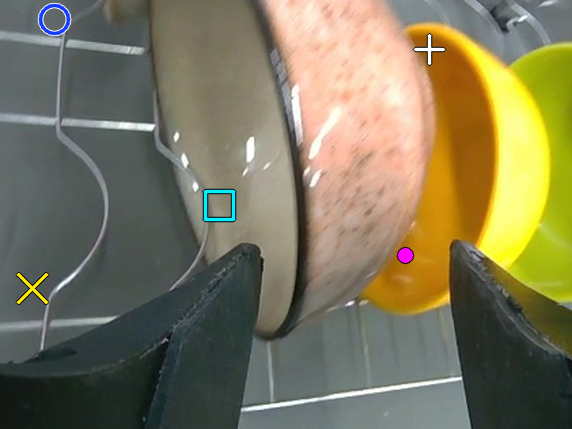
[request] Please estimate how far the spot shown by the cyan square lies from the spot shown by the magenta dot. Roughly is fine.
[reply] About 0.09 meters, straight-line.
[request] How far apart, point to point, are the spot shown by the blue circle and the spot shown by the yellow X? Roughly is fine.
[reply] I get 0.15 meters.
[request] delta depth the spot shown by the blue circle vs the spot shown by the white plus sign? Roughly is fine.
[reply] Looks like 0.10 meters.
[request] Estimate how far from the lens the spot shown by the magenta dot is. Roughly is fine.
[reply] Approximately 0.22 meters.
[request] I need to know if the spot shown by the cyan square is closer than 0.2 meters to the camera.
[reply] no
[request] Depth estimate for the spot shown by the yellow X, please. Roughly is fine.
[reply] It's 0.24 meters away.
